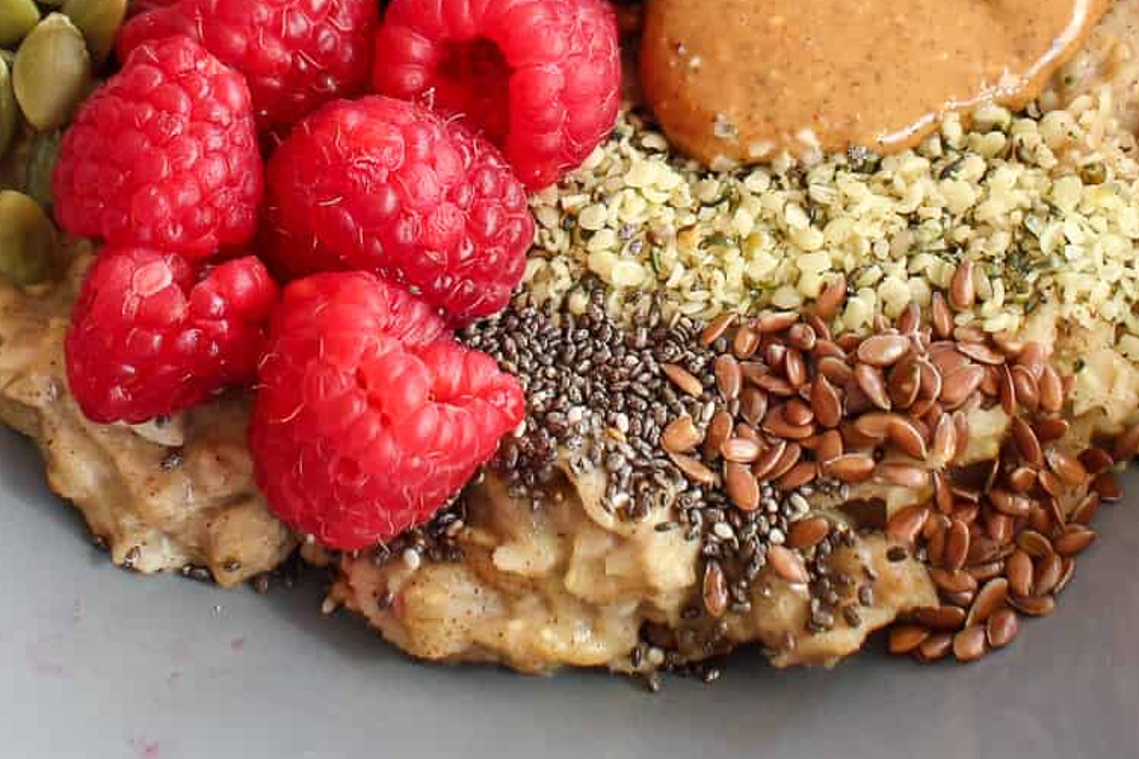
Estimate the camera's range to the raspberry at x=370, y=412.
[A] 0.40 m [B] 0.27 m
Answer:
B
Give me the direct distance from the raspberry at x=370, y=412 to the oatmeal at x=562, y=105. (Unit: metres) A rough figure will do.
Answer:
0.04 m
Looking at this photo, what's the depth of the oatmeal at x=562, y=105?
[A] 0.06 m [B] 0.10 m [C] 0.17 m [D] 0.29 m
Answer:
D
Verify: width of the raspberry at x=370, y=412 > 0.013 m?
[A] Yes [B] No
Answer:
A
